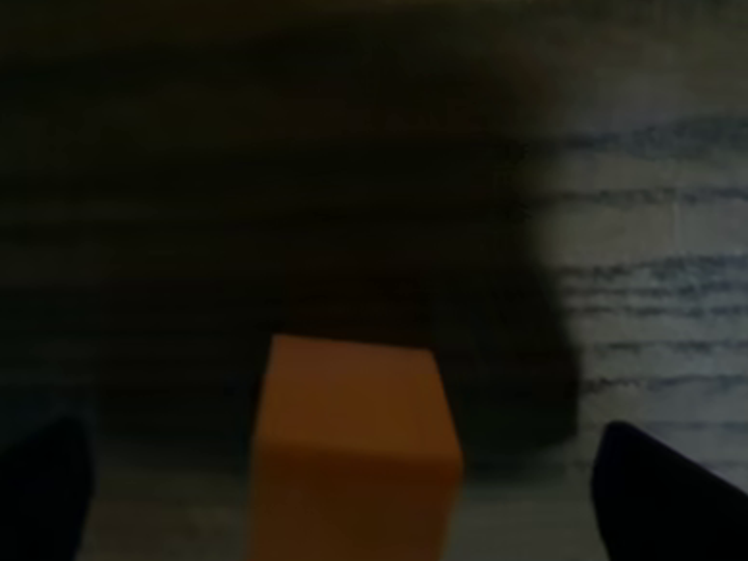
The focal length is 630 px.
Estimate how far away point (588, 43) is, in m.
0.085
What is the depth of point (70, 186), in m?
0.091
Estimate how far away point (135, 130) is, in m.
0.089
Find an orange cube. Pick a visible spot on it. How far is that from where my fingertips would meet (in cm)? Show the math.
Where the fingertips would meet: pixel (334, 460), depth ≈ 9.6 cm
Orange cube: pixel (357, 457), depth ≈ 7.4 cm
Forward = object depth - fingertip depth = 7.4 - 9.6 = -2.2 cm
Right of the fingertips ≈ 0.3 cm
Down from the fingertips ≈ -0.9 cm
Distance = sqrt(forward^2 + right^2 + down^2) = sqrt((-2.2)^2 + 0.3^2 + (-0.9)^2) = 2.4 cm
